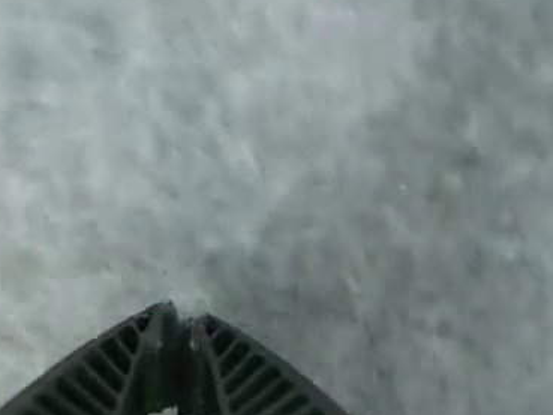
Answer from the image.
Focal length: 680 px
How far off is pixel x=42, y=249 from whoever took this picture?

0.137 metres

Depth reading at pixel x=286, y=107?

0.148 metres

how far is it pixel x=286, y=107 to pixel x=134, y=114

0.033 metres

